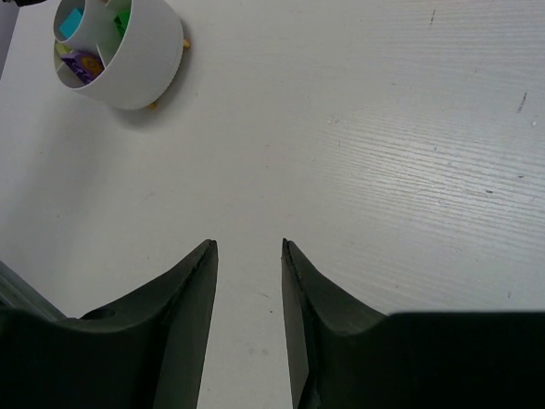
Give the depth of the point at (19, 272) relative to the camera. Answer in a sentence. It's 23.6 in away.
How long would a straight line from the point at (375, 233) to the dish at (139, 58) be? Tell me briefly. Roughly 12.1 in.
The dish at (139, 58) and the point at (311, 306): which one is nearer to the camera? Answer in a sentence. It's the point at (311, 306).
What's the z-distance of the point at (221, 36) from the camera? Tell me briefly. About 17.0 in from the camera.
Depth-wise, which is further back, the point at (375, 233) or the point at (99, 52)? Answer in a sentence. The point at (99, 52) sits farther back.
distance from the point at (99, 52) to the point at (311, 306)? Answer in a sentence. It comes to 16.2 in.
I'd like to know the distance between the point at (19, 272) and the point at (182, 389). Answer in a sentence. I get 25.8 in.
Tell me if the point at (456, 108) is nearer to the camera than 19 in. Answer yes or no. Yes.
